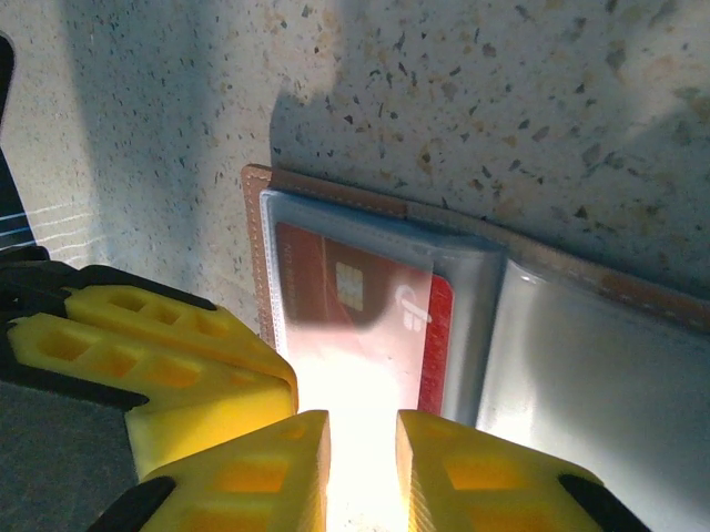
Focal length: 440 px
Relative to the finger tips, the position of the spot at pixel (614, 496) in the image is lower.
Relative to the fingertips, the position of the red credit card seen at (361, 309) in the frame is higher.
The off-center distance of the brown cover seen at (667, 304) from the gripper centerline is 48 mm to the right.
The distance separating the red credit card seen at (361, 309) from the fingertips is 27 mm.
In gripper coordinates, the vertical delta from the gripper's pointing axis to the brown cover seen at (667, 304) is 37 mm up.
